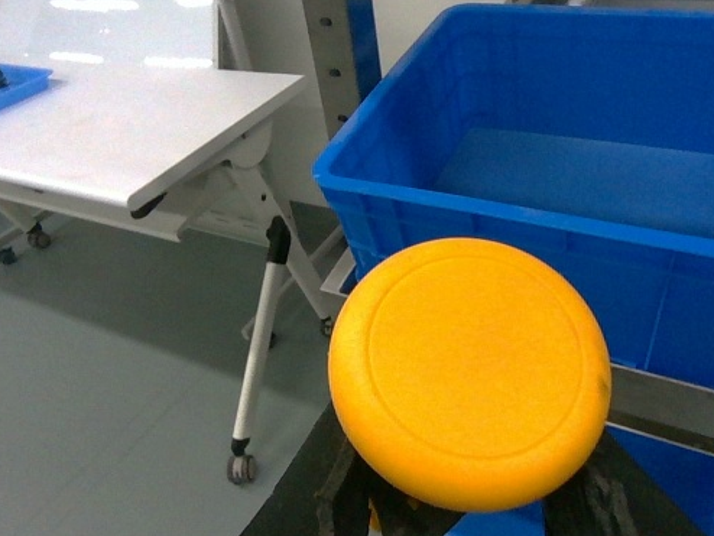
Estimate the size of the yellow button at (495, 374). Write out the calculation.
Physical size ≈ 3.6 cm
Endpoints: (330, 374), (609, 374)
Size in the image = 609 - 330 = 279 px
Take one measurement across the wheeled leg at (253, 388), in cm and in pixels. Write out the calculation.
Physical size ≈ 57.6 cm
Endpoints: (239, 484), (280, 217)
Size in the image = sqrt((280 - 239)^2 + (484 - 217)^2) = 270 px
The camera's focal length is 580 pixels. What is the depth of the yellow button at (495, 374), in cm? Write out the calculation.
Distance from the camera = focal length * physical size / size in the image = 580 * 3.6 / 279 = 7.5 cm
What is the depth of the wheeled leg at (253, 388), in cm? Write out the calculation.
Distance from the camera = focal length * physical size / size in the image = 580 * 57.6 / 270 = 123.7 cm
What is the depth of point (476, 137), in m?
0.72
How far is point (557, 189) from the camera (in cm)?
64.7
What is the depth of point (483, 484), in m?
0.07
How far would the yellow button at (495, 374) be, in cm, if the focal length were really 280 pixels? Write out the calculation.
Distance from the camera = focal length * physical size / size in the image = 280 * 3.6 / 279 = 3.6 cm
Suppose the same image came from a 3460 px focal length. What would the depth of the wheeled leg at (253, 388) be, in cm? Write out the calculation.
Distance from the camera = focal length * physical size / size in the image = 3460 * 57.6 / 270 = 738.1 cm
